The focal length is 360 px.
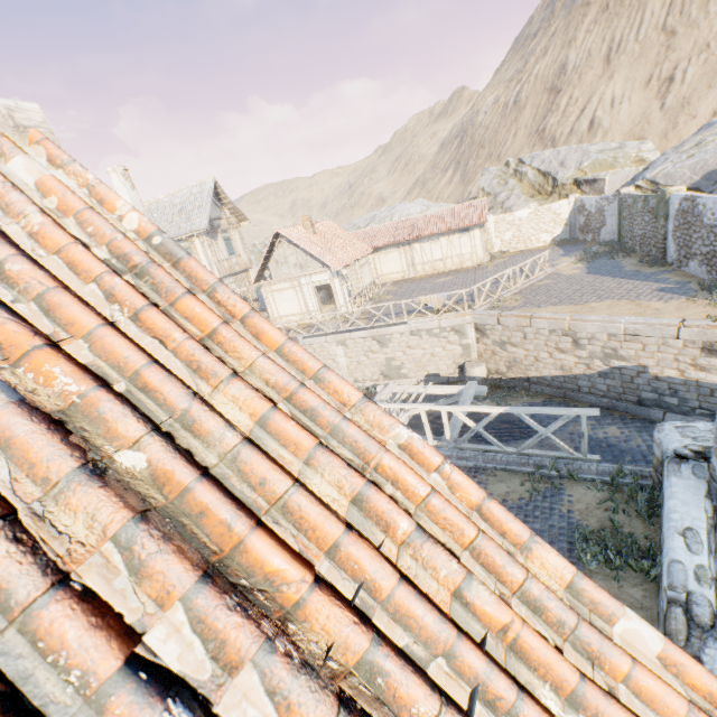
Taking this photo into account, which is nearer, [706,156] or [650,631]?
[650,631]

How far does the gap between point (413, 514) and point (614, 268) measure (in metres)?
21.4

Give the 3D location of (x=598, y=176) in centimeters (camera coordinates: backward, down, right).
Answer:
(-2600, -1320, 1743)

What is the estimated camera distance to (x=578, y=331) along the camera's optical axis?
1298 centimetres

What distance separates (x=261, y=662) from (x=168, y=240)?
1708mm

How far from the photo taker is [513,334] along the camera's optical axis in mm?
15234

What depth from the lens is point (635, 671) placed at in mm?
1247

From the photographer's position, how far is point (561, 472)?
6.53m

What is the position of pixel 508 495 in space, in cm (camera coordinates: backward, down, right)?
(-645, 247, 269)

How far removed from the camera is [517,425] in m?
13.6

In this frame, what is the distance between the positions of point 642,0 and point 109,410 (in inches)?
3006

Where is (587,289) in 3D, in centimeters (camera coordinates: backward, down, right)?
(-1588, -305, 1015)

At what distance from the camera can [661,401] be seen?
1184cm

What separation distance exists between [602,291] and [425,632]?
1770 centimetres

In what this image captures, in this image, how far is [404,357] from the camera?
1847 centimetres

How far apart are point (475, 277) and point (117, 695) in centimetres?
2522

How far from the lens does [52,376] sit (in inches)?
42.8

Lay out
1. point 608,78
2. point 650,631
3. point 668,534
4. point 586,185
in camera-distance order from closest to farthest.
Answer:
point 650,631 < point 668,534 < point 586,185 < point 608,78

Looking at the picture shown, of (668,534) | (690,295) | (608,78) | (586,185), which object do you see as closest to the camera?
(668,534)

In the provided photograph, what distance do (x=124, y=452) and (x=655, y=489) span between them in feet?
24.1

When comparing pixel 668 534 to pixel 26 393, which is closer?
pixel 26 393

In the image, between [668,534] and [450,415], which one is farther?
[450,415]

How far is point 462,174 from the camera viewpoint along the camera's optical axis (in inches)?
2571
